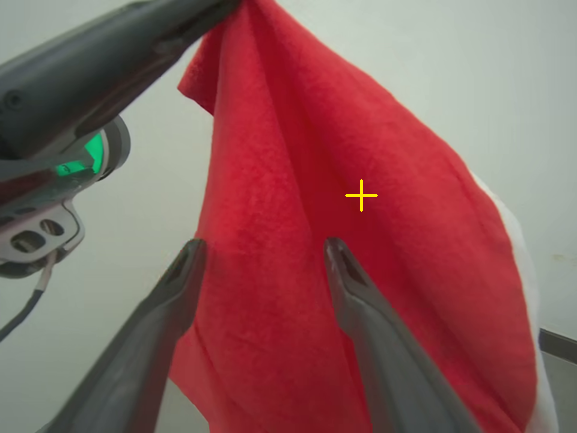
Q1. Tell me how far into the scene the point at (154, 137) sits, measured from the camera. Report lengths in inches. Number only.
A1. 19.5

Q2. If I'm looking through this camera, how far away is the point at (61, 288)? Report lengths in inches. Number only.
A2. 19.5

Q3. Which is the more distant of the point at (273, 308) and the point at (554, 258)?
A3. point at (554, 258)

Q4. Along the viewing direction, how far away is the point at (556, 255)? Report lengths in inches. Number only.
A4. 17.8

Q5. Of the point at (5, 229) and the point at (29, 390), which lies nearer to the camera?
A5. point at (5, 229)

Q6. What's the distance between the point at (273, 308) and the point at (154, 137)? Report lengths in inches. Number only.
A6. 18.5

